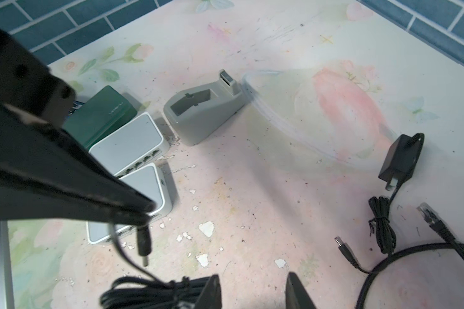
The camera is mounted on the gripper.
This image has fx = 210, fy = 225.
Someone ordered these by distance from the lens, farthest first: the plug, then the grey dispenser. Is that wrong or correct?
wrong
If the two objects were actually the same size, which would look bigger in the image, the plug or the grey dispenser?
the plug
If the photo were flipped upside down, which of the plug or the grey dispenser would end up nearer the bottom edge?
the grey dispenser
